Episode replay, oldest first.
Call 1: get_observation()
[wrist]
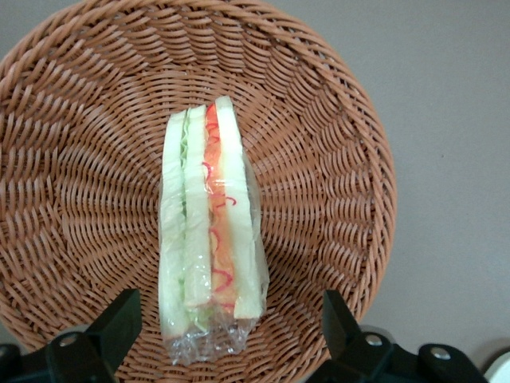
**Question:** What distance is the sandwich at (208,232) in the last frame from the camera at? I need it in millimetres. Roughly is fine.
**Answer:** 152 millimeters

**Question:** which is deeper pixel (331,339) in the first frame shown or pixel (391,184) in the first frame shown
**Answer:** pixel (391,184) in the first frame shown

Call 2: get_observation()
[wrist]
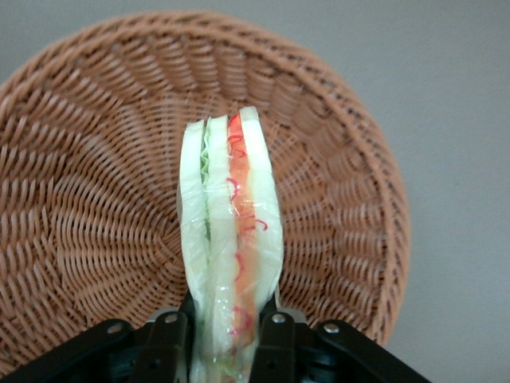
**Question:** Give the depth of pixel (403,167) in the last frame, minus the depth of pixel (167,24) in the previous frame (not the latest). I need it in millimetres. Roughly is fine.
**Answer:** 42 millimeters

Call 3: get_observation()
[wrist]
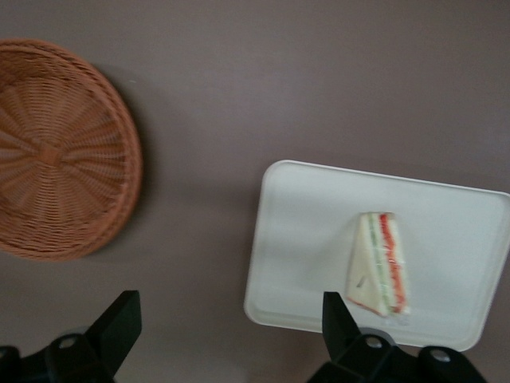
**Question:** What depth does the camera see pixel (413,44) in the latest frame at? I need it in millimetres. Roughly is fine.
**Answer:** 416 millimeters

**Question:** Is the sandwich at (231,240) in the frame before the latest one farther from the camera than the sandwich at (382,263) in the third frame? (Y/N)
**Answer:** N

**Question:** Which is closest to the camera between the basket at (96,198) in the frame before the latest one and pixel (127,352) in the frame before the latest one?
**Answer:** pixel (127,352) in the frame before the latest one

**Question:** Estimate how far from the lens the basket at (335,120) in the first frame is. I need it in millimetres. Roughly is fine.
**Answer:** 214 millimeters

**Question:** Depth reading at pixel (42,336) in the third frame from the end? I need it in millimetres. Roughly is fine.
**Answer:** 223 millimeters

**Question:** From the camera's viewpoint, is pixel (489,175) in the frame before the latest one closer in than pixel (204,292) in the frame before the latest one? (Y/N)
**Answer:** N

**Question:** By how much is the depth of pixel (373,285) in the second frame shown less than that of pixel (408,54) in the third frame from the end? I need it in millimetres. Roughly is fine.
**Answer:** 47 millimeters

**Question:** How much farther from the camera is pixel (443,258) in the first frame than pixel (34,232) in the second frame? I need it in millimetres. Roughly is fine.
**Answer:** 45 millimeters

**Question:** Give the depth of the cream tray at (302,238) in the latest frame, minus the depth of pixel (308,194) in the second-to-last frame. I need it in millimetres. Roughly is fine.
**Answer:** 242 millimeters

